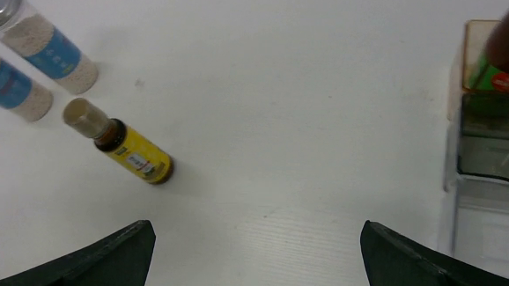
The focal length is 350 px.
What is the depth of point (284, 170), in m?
0.396
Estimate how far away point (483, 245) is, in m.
0.324
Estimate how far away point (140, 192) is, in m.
0.432
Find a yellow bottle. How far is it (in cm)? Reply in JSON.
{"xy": [128, 150], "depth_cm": 34.9}
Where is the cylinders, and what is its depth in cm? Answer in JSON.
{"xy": [35, 38], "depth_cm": 41.7}
